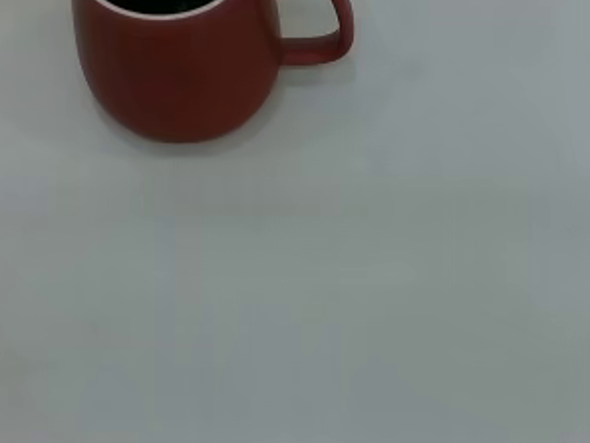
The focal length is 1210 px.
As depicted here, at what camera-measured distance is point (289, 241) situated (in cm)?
54.5

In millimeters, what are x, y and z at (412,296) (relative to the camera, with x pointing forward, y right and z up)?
(530, 52, -33)

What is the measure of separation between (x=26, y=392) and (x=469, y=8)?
0.961 feet

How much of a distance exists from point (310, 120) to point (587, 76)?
0.138 m

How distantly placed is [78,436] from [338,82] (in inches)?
8.49

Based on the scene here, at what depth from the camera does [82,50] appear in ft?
1.823

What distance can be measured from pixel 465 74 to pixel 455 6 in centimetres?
4.3

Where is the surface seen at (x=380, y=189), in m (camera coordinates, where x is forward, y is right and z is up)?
(0.560, 0.040, 0.015)

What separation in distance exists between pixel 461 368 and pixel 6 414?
7.54 inches

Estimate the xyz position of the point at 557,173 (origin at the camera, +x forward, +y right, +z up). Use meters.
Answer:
(0.567, 0.122, 0.022)

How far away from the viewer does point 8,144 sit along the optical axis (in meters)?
0.570

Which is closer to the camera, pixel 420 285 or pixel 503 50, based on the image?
pixel 420 285

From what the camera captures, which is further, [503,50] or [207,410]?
[503,50]

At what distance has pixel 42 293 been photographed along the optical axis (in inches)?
20.79

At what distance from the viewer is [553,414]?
1.647 ft

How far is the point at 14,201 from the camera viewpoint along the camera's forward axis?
0.553 m

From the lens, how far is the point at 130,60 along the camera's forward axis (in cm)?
52.5

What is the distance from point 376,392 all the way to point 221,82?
0.154 m

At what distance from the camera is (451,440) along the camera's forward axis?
19.48 inches

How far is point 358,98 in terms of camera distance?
588mm
